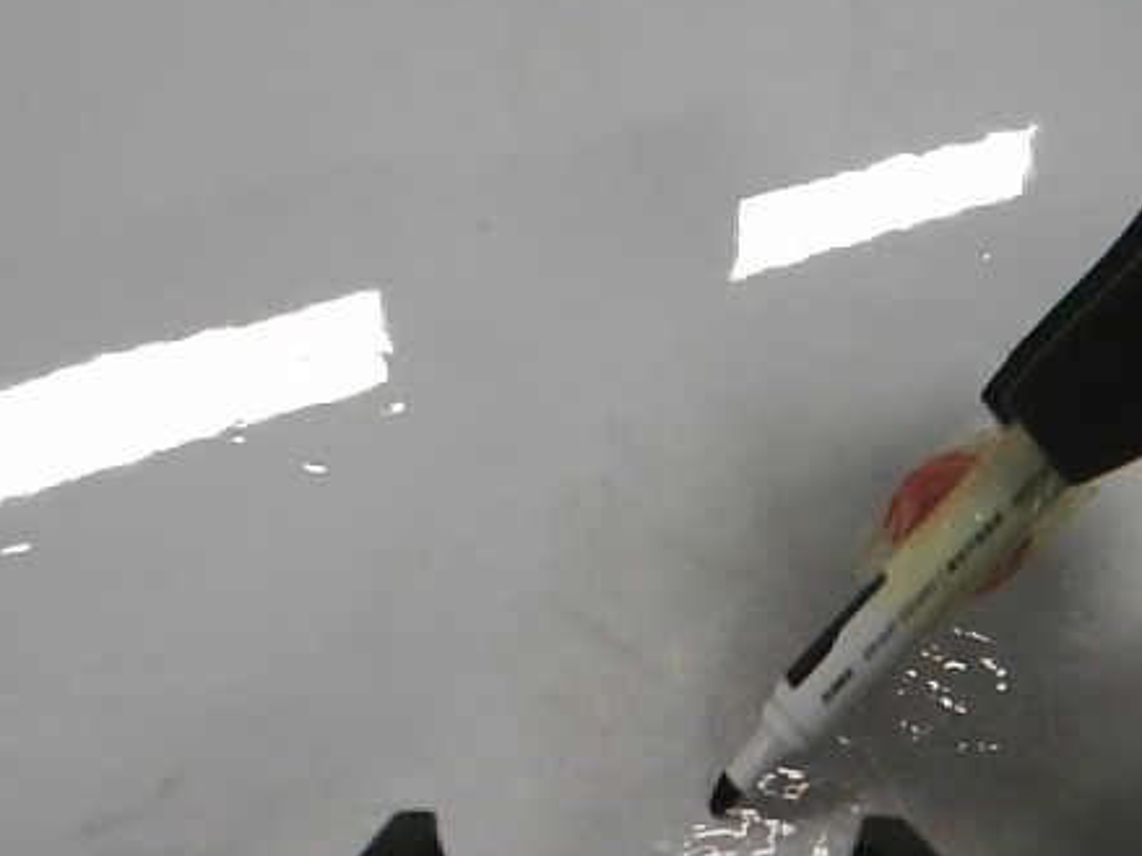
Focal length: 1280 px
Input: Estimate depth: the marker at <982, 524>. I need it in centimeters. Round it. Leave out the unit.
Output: 25
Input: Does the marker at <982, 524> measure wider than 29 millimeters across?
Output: nope
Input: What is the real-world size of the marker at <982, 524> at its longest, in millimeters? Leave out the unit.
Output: 96
